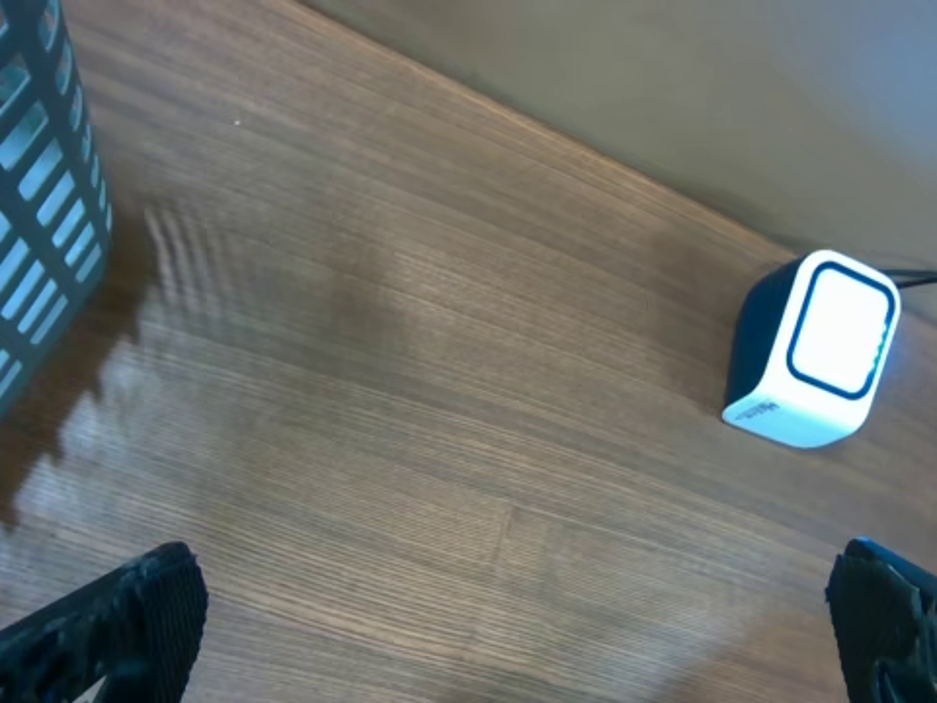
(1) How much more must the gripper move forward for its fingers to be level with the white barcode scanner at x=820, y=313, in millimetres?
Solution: ~325 millimetres
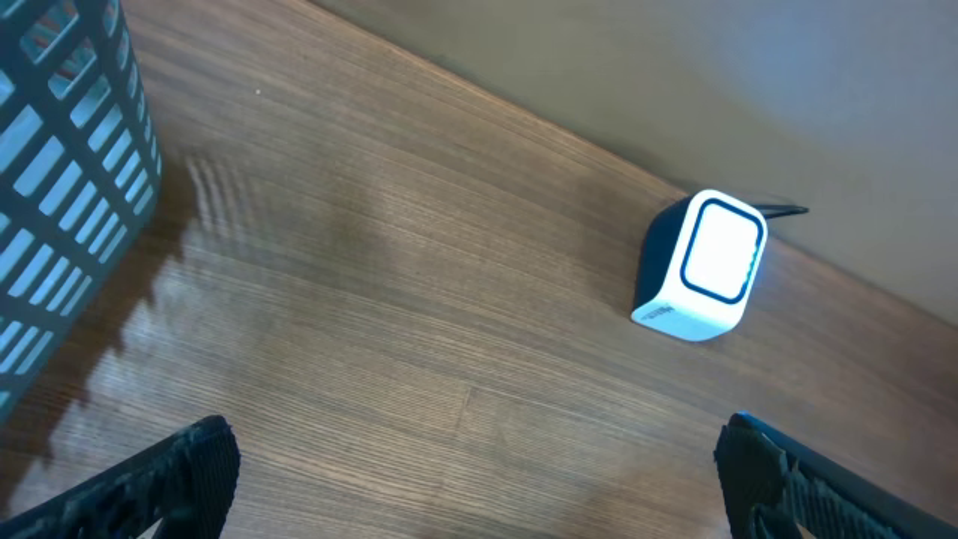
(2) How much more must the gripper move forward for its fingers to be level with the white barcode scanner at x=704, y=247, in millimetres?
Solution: ~320 millimetres
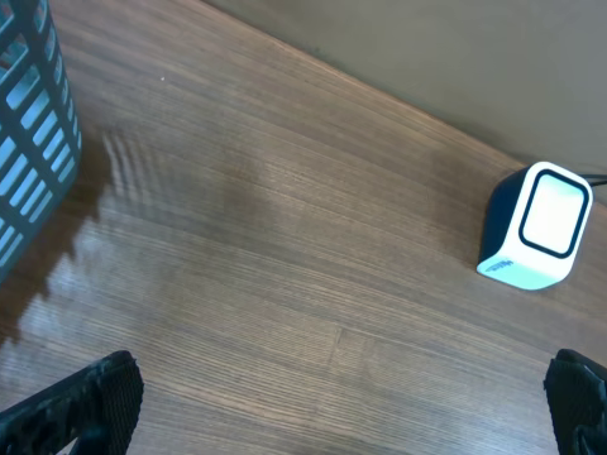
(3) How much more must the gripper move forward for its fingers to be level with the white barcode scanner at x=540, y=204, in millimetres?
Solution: ~324 millimetres
